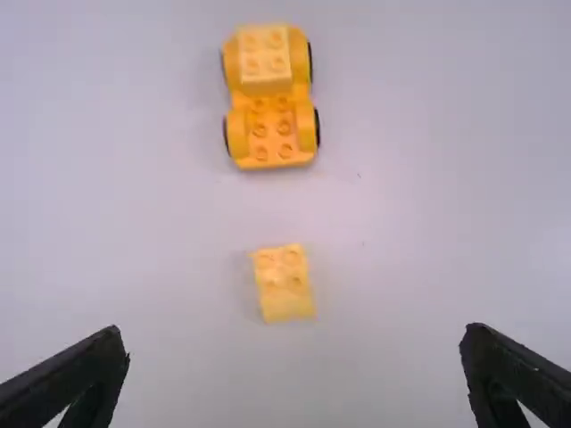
Query: How far forward is the lighter yellow block, measured from the fingertips along where the gripper points in millimetres?
Result: 167 millimetres
Query: Estimate the vertical offset, in the tool frame, from the end-effector axis to the lighter yellow block. [millimetres]
Result: 68 millimetres up
Query: how far sideways is the yellow brick from the tool tip
[millimetres]
Result: 6 millimetres left
Query: How far is the yellow brick in front of your fingers, counting only the gripper's forward direction in millimetres?
Result: 102 millimetres
Query: For the lighter yellow block, what's the left/right correction for the gripper in millimetres?
Result: 18 millimetres left
